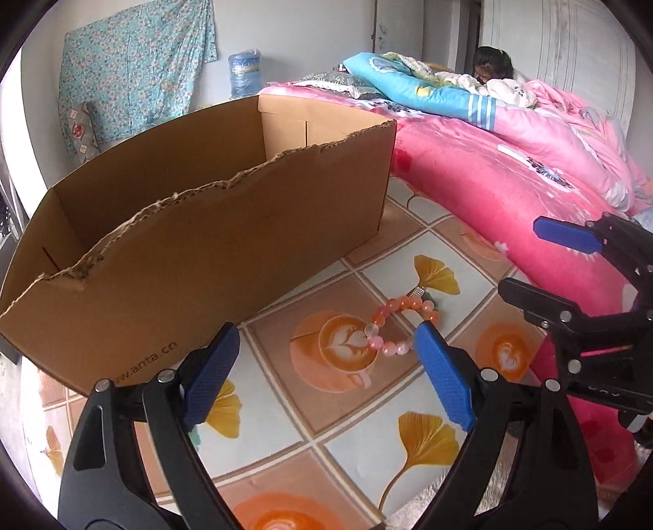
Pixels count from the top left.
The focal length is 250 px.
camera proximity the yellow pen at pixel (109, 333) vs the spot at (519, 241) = not in the image
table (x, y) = (347, 444)
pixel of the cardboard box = (196, 244)
